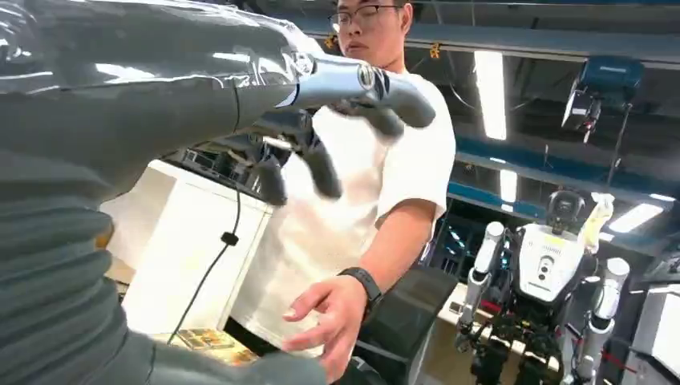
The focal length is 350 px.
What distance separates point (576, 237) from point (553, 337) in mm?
496

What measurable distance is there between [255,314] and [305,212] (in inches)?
8.89

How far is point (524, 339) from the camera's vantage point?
1765 mm

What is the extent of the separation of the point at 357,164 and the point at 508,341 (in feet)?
5.29

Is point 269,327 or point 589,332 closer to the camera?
point 269,327

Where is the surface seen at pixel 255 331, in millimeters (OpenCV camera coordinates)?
(-162, 266, 679)

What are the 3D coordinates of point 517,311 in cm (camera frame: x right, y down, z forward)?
(91.5, 59.4, 176.6)

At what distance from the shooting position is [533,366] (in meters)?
1.70

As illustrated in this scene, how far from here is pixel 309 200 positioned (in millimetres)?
704

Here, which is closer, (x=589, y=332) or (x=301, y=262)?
(x=301, y=262)

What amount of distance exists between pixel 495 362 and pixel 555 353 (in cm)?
28.4

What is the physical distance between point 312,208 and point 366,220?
11.2cm

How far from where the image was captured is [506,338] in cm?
178.0

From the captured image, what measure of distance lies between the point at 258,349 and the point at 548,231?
1.60 metres

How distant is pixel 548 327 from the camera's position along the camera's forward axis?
1.70 meters

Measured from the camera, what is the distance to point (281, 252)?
0.70 metres

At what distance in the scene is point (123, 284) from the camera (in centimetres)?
66.1

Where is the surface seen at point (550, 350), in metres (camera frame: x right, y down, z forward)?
(1.011, 0.738, 1.644)

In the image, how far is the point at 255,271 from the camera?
715mm

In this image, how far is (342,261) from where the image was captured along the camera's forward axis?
26.45 inches
